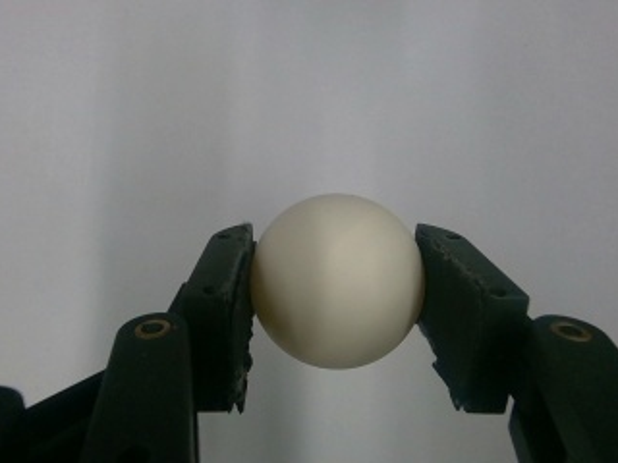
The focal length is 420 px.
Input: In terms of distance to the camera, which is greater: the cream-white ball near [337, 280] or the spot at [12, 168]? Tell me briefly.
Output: The spot at [12, 168] is further away.
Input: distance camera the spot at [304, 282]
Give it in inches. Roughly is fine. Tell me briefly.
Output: It's 3 inches away.
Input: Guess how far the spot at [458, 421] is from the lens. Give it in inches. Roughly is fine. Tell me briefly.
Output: 8 inches, roughly.
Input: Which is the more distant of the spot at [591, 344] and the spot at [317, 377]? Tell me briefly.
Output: My answer is the spot at [317, 377].
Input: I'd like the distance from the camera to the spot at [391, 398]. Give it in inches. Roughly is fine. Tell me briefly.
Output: Close to 8 inches.
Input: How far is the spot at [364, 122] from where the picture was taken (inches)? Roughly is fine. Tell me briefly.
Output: It's roughly 8 inches from the lens.
